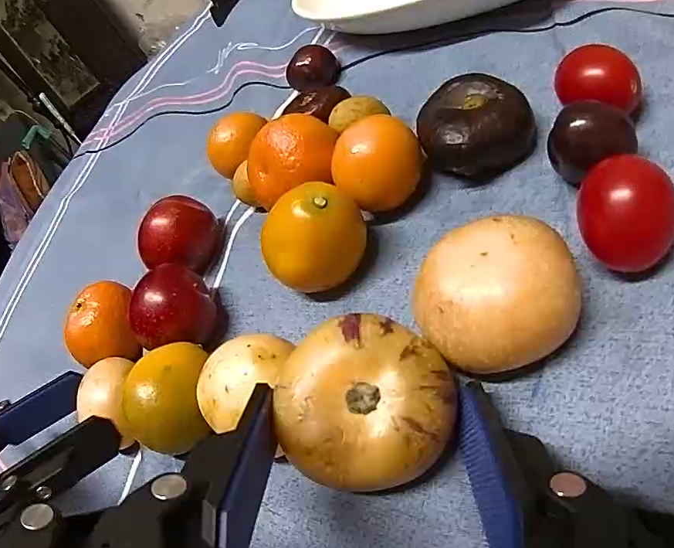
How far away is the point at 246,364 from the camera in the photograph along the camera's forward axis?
0.434 ft

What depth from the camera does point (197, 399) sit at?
0.15m

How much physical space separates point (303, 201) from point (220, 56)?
0.33 metres

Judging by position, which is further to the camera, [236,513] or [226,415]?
[226,415]

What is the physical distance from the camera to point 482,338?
0.11 metres

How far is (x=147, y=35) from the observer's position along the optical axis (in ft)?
4.86

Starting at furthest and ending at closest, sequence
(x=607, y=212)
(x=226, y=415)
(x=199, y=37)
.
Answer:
(x=199, y=37) > (x=226, y=415) > (x=607, y=212)

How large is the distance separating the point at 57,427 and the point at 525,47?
317 mm

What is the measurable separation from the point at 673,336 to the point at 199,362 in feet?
0.48

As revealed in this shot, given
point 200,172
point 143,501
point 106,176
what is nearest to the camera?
point 143,501

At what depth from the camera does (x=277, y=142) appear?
7.33 inches

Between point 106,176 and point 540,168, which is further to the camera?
point 106,176

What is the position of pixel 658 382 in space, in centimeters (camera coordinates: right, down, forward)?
(7.8, 2.7, 9.5)

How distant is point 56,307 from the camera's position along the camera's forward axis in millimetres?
323

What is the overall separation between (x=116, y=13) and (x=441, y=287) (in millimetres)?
1831

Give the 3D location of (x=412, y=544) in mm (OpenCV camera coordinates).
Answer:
(18, 69, 106)

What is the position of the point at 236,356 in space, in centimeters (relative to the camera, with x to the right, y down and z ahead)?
(-2.9, 2.4, 13.5)

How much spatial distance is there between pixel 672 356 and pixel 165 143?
0.37 m

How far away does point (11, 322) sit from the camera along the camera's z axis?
37.3 cm

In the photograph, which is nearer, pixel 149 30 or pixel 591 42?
pixel 591 42

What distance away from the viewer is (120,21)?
4.713 ft

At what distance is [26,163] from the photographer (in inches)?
65.74

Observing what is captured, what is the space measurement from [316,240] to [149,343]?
0.09 m
